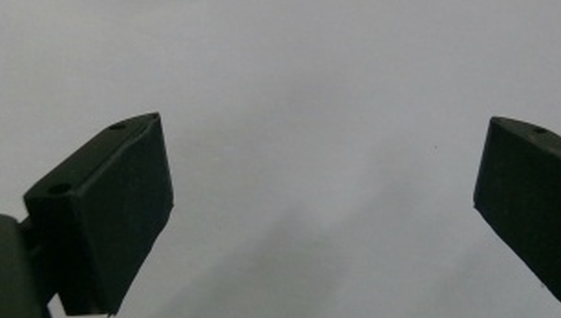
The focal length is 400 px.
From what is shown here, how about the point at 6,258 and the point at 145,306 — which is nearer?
the point at 6,258

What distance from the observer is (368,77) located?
0.567 ft

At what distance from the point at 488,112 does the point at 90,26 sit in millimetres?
185

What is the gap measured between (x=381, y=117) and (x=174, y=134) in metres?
0.083

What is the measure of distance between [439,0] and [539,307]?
15.2cm

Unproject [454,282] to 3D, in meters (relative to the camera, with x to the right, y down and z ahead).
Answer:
(0.056, 0.040, 0.123)

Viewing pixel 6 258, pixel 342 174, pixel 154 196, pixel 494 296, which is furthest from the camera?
pixel 342 174

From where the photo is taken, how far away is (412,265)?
0.415 ft

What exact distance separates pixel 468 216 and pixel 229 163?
8.9cm

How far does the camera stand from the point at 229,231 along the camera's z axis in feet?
0.444

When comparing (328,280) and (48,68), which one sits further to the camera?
(48,68)

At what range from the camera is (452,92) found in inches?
6.58

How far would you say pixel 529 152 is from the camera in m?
0.081

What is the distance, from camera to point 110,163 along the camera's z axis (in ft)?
0.256

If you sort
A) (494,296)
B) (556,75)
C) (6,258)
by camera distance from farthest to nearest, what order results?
(556,75), (494,296), (6,258)

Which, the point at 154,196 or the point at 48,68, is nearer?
the point at 154,196

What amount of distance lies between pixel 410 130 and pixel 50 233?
0.128 meters

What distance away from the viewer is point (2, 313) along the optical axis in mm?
53

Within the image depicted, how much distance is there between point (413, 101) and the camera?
0.165m

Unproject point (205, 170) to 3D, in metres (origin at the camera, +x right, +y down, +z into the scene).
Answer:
(-0.027, 0.005, 0.149)

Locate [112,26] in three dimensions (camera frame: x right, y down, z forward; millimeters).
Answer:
(-80, -63, 195)

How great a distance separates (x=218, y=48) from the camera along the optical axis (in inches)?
7.28

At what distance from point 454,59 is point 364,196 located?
85 mm
